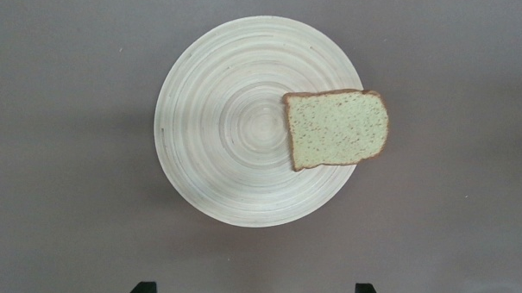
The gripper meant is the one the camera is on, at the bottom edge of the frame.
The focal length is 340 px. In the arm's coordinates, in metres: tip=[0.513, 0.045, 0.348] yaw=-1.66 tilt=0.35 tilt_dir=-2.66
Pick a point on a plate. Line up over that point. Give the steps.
Plate: pixel (221, 133)
Where the gripper would land: (223, 120)
Error right in the image ≈ -0.005 m
Error up in the image ≈ -0.019 m
Image right, in the arm's axes = (cos(yaw), sin(yaw)) = (cos(-1.66), sin(-1.66)) = (-0.089, -0.996)
Image up, in the arm's axes = (-sin(yaw), cos(yaw)) = (0.996, -0.089)
Move = error right × image right + error up × image up = -0.005 × (-0.089, -0.996) + (-0.019) × (0.996, -0.089) = (-0.018, 0.007) m
Target = tip + move = (0.513, 0.045) + (-0.018, 0.007) = (0.495, 0.052) m
Distance to move = √((-0.018)² + 0.007²) = 0.019 m
Lined up before the move (within 0.02 m)? 0.019 < 0.02, so yes
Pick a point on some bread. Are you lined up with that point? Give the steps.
Bread: pixel (336, 127)
Where the gripper would land: (223, 120)
Error right in the image ≈ 0.157 m
Error up in the image ≈ -0.013 m
Image right, in the arm's axes = (cos(yaw), sin(yaw)) = (cos(-1.66), sin(-1.66)) = (-0.089, -0.996)
Image up, in the arm's axes = (-sin(yaw), cos(yaw)) = (0.996, -0.089)
Move = error right × image right + error up × image up = 0.157 × (-0.089, -0.996) + (-0.013) × (0.996, -0.089) = (-0.027, -0.155) m
Target = tip + move = (0.513, 0.045) + (-0.027, -0.155) = (0.486, -0.110) m
Distance to move = √((-0.027)² + (-0.155)²) = 0.157 m
Lined up (within 0.02 m)? 0.157 ≥ 0.02, so no
